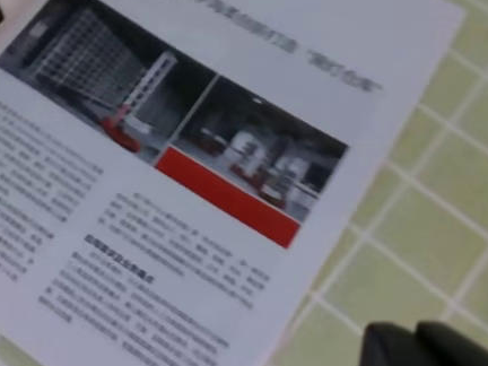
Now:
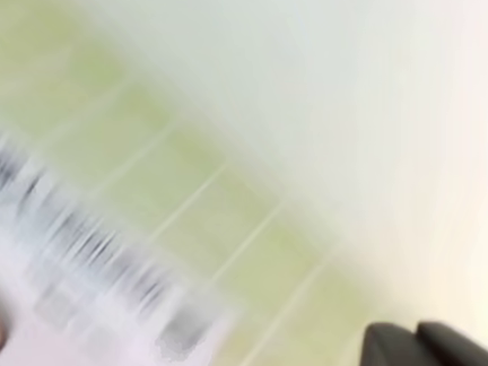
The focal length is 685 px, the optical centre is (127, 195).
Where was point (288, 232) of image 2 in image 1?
out of view
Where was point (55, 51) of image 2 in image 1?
out of view
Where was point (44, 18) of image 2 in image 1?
out of view
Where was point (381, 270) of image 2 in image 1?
out of view
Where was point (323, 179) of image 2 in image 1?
out of view
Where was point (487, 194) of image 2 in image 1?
out of view
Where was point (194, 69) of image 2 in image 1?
out of view
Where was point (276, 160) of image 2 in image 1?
out of view
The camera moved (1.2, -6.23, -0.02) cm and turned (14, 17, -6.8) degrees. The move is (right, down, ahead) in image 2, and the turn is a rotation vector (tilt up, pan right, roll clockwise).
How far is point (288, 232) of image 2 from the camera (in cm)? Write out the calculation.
In image 1: out of view, so can't triangulate
Depth by eye ≈ 48.7 cm
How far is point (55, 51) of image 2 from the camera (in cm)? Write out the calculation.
In image 1: out of view, so can't triangulate
Depth by eye ≈ 49.8 cm
